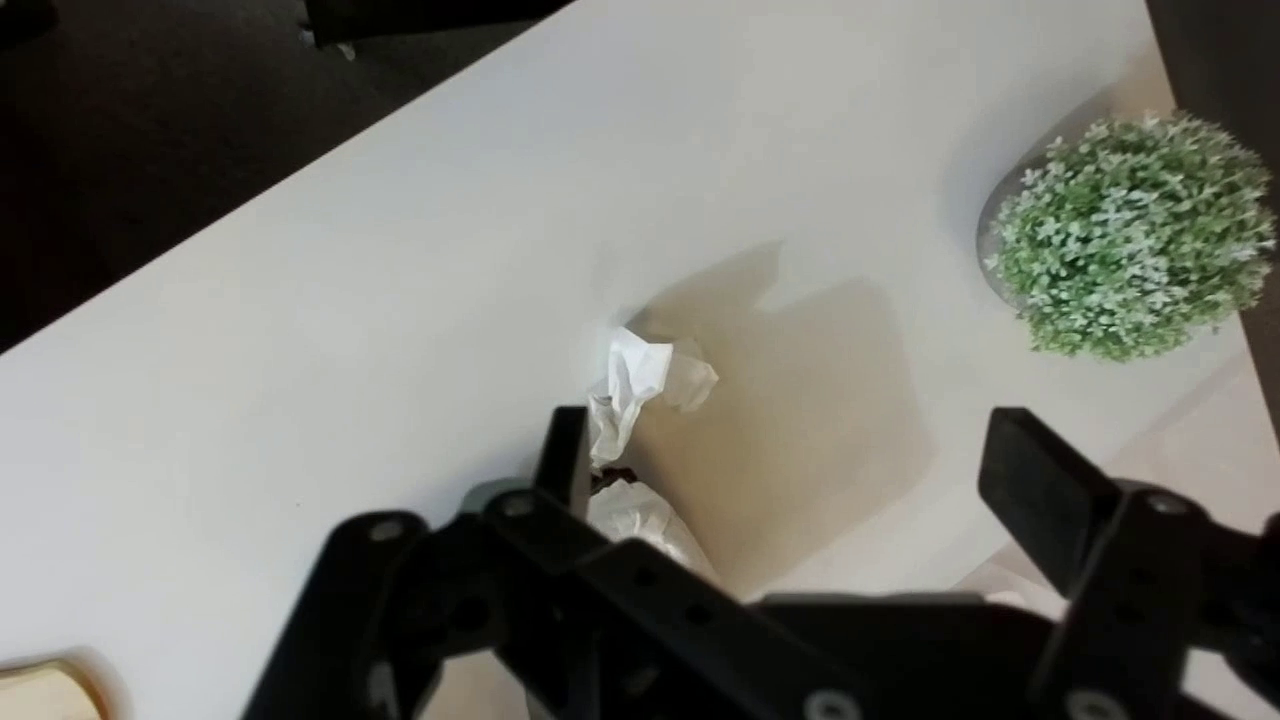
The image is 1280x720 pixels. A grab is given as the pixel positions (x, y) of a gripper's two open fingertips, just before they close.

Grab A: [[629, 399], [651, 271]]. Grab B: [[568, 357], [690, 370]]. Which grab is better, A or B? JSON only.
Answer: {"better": "B", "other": "finger_hits_object"}

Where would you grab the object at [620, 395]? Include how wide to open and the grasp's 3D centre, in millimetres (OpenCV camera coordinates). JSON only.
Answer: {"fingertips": [[585, 378], [665, 393]], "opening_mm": 44, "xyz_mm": [-10, 12, 384]}

